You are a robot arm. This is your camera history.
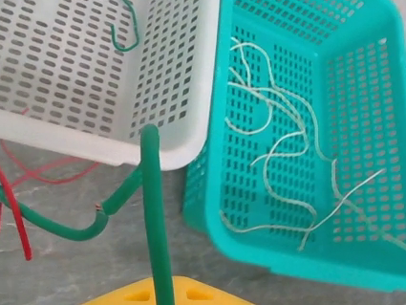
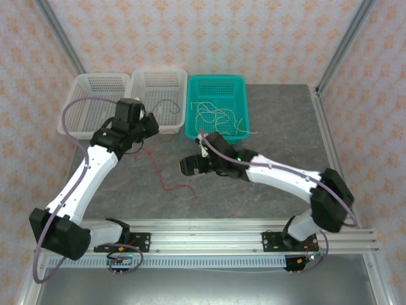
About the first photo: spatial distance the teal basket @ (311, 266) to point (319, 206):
18.0 centimeters
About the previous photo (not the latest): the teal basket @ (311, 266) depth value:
30.5 centimeters
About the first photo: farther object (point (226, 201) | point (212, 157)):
point (226, 201)
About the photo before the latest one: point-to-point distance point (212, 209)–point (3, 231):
16.8 centimeters
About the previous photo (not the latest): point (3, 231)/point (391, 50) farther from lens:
point (391, 50)
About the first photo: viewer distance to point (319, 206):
47.4 centimeters
